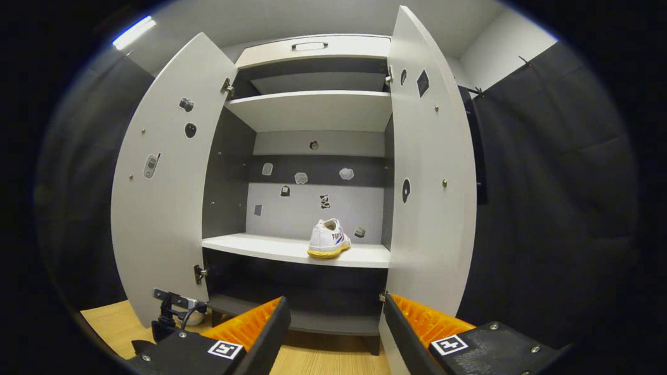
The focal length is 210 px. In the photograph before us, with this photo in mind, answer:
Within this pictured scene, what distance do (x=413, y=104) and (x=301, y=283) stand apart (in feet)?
2.218

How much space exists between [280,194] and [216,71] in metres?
0.527

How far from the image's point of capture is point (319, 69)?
570 mm

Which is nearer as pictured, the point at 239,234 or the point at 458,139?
the point at 458,139

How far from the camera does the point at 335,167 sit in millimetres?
716

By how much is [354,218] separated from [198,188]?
0.496 metres

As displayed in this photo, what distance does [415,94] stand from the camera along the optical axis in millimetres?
277

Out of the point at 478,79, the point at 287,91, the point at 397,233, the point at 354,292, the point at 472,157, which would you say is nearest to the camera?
the point at 472,157

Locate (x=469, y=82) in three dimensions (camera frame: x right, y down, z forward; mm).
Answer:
(1315, -1214, 1381)

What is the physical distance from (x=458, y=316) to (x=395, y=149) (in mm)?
998

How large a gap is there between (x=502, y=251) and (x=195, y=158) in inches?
46.70

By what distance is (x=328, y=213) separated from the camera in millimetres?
692

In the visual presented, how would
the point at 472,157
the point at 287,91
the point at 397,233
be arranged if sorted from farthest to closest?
the point at 287,91, the point at 397,233, the point at 472,157

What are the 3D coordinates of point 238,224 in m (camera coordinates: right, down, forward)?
(-0.334, 0.142, 0.640)

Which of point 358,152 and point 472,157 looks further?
point 358,152

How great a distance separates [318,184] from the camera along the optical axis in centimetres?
71.1

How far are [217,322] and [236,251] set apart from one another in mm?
277

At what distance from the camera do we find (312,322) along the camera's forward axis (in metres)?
0.378

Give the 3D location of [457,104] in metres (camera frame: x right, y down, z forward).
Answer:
(0.127, -0.101, 0.164)

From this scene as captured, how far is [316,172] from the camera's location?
718 mm

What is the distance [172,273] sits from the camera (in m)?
0.288

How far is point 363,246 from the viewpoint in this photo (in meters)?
0.579

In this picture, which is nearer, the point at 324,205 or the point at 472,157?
the point at 472,157
